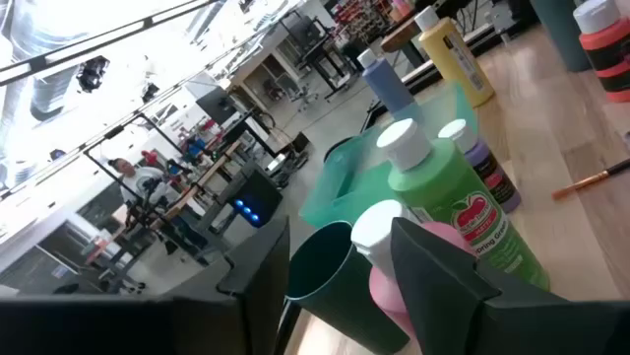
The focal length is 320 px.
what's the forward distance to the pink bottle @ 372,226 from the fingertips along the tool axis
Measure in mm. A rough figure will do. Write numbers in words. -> Twenty-two millimetres
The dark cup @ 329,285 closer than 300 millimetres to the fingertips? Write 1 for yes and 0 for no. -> 1
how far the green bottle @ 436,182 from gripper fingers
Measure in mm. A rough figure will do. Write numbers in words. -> Ninety-eight millimetres
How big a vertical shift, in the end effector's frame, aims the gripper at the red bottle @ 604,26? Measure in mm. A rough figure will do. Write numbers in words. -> Up: eighty-eight millimetres
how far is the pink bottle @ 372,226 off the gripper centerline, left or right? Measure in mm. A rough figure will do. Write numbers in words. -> Right: thirteen millimetres
